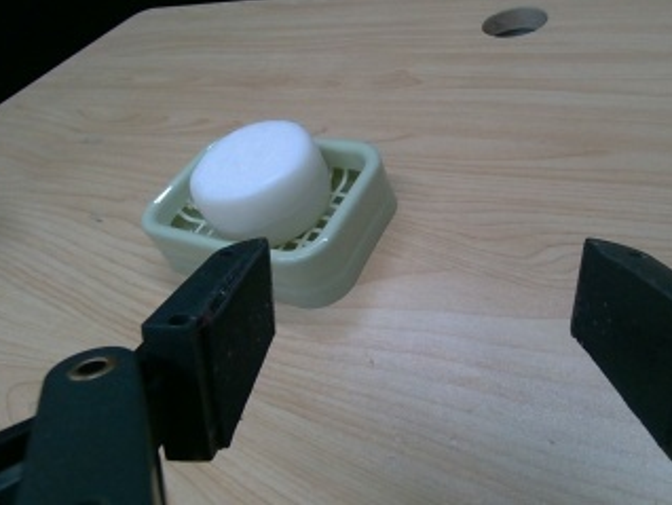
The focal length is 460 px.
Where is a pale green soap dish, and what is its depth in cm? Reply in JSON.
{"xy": [320, 260], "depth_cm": 19.9}
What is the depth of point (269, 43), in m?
0.448
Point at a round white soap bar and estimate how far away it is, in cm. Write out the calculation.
Pixel: (260, 176)
Edge pixels: (203, 214), (320, 156)
Size in pixels = √((320 - 203)² + (214 - 156)²) = 131 px
Actual size ≈ 6.1 cm
Distance from the camera = focal length · actual size / size in pixels = 460 · 6.1 / 131 = 21.4 cm
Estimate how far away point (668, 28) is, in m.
0.302
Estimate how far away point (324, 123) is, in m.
0.324
